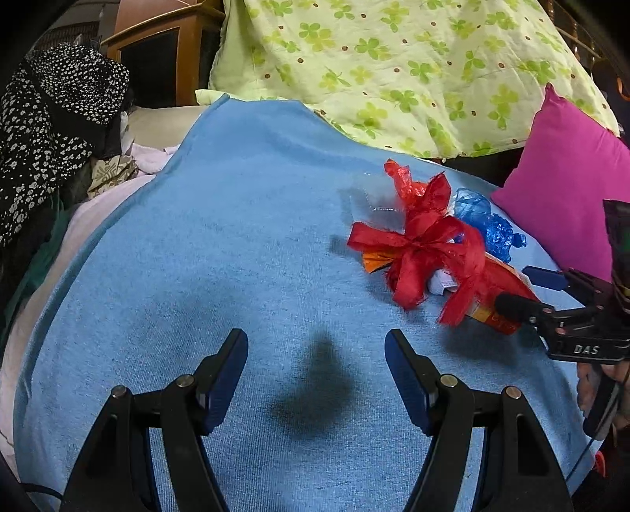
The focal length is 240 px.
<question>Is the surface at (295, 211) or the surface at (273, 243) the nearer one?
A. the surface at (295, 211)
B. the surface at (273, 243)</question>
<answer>B. the surface at (273, 243)</answer>
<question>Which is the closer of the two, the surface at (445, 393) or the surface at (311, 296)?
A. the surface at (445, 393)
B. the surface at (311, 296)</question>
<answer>A. the surface at (445, 393)</answer>
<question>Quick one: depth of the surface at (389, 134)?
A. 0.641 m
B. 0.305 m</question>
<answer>A. 0.641 m</answer>
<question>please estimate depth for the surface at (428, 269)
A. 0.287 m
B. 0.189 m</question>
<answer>B. 0.189 m</answer>
